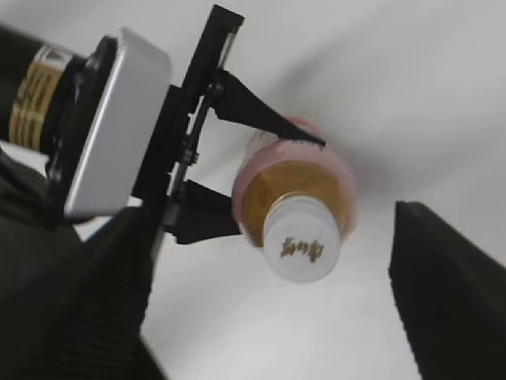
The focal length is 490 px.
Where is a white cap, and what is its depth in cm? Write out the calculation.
Position in the image: (302, 240)
Edge pixels: (301, 196), (301, 282)
Span in pixels = 282 - 196 = 86 px
Actual span ~ 3.5 cm
Distance = focal length * actual span / span in pixels = 490 * 3.5 / 86 = 19.9 cm
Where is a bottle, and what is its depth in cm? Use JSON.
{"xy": [293, 196], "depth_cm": 21.8}
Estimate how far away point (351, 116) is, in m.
0.429
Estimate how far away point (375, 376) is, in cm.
36.0
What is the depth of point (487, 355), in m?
0.073
